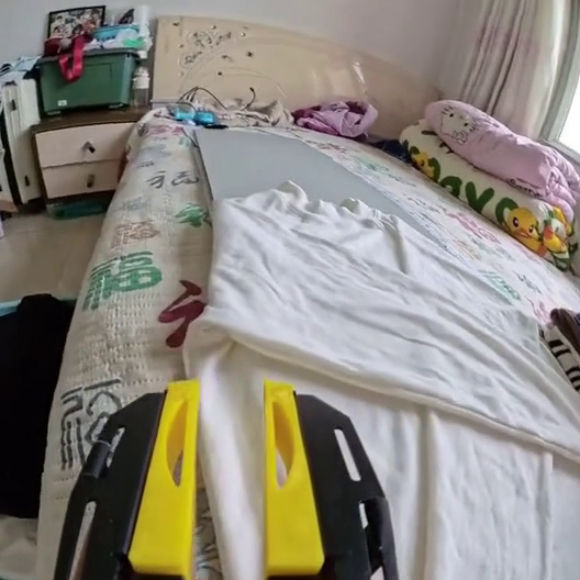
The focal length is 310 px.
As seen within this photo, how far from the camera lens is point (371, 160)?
135.3 centimetres

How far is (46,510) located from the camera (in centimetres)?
12.6

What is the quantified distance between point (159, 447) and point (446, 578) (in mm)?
197

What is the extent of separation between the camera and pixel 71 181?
1.283 metres

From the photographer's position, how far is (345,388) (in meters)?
0.236

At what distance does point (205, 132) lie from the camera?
43.34 inches

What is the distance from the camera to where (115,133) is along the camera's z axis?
1236mm

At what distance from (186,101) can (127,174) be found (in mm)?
950

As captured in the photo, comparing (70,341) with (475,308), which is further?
(475,308)

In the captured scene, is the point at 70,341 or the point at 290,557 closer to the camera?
the point at 290,557

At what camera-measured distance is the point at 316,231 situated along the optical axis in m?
0.470

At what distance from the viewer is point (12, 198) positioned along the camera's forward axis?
1.234 meters

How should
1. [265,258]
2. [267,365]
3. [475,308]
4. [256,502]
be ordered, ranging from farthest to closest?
[475,308] → [265,258] → [267,365] → [256,502]

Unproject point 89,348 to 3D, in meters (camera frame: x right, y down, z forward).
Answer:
(-0.179, 0.045, 0.234)

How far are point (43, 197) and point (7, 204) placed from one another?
8.32 inches

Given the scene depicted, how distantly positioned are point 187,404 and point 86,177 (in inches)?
65.27

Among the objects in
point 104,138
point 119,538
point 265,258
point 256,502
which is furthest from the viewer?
point 104,138

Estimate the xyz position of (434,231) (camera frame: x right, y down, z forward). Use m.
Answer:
(0.340, -0.151, 0.708)

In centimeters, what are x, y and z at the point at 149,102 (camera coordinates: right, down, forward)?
(-73.8, -115.4, 156.6)

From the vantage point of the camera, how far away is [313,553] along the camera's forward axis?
0.051 metres

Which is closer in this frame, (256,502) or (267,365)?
(256,502)

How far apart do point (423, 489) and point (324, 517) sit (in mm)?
166

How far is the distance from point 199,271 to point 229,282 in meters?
0.083
